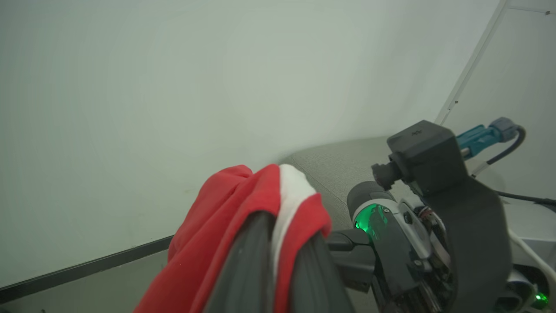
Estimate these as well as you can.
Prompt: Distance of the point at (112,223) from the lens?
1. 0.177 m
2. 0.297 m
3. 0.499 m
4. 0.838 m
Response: 3. 0.499 m

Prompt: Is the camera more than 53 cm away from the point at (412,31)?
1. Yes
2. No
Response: 1. Yes

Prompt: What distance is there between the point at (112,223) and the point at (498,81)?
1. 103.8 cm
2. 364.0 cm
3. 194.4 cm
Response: 3. 194.4 cm

